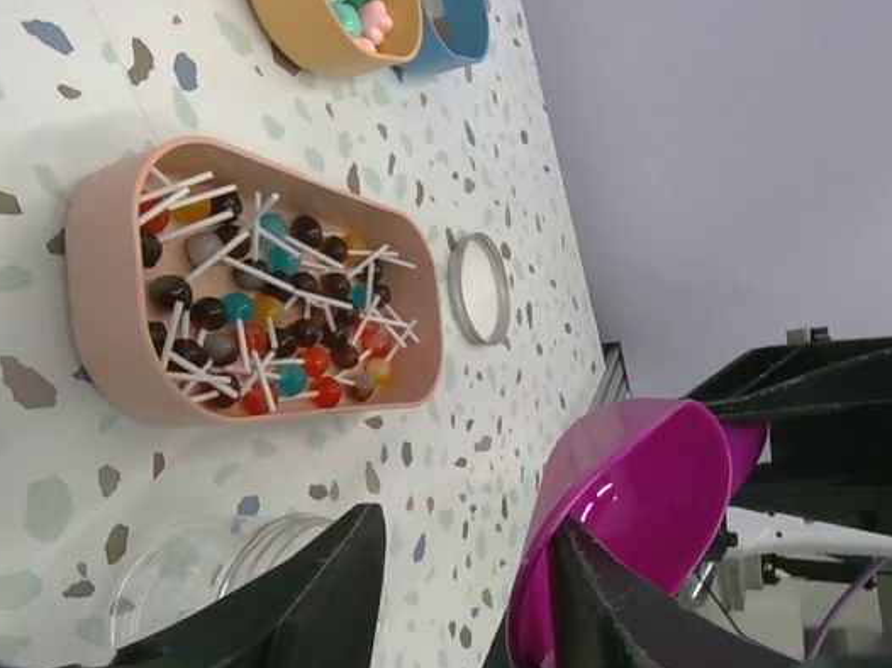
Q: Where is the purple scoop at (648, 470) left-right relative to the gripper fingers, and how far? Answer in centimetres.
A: Right by 5.3 centimetres.
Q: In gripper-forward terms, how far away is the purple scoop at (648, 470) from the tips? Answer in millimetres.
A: 36 millimetres.
